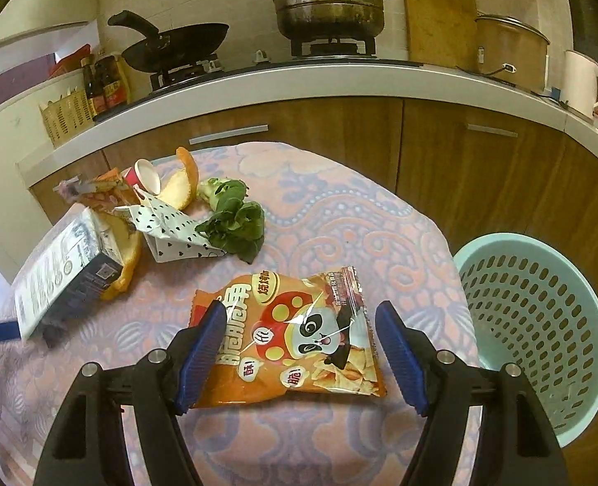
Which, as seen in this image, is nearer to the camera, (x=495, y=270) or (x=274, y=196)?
(x=274, y=196)

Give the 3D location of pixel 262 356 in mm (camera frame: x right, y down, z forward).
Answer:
(-19, 57, 120)

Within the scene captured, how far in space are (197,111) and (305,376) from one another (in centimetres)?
41.5

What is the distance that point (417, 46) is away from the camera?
2.088 feet

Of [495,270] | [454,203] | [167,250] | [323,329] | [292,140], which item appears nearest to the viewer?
[323,329]

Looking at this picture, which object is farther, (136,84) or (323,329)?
(136,84)

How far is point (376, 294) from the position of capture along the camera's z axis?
158 mm

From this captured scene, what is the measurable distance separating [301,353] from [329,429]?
0.04 meters

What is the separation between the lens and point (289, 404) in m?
0.11

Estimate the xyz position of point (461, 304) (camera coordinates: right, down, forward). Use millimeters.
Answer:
(109, 42, 143)

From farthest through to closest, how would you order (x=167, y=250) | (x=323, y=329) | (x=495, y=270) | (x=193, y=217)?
(x=495, y=270)
(x=193, y=217)
(x=167, y=250)
(x=323, y=329)

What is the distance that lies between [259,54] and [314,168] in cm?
31.8

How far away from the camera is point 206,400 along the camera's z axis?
10.4cm

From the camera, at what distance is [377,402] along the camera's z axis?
11.0 centimetres

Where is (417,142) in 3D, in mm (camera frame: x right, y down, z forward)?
(213, -182, 399)

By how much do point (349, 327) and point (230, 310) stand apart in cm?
6.5

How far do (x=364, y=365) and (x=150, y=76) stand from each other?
857 millimetres

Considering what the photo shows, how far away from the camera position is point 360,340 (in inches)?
4.85

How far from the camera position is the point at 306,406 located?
0.11 metres

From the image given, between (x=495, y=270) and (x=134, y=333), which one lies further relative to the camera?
(x=495, y=270)

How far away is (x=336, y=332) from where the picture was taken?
0.13 metres

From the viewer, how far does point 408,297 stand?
0.15 metres

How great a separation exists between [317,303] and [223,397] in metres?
0.07
